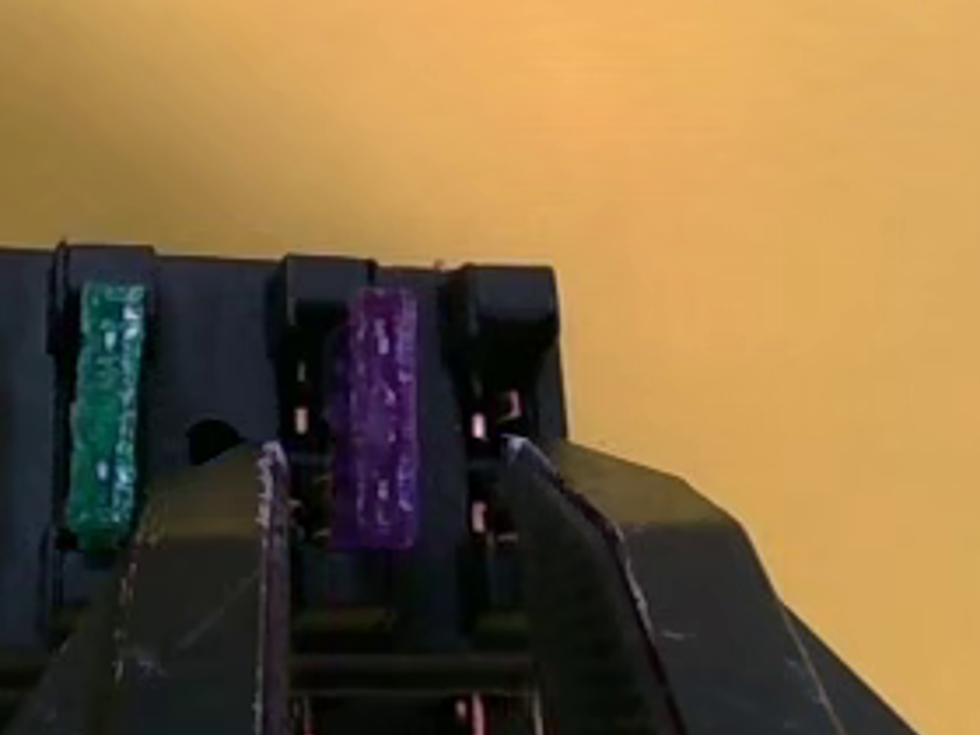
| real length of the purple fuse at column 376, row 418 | 2.3 centimetres |
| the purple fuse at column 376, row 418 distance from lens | 11.7 centimetres |
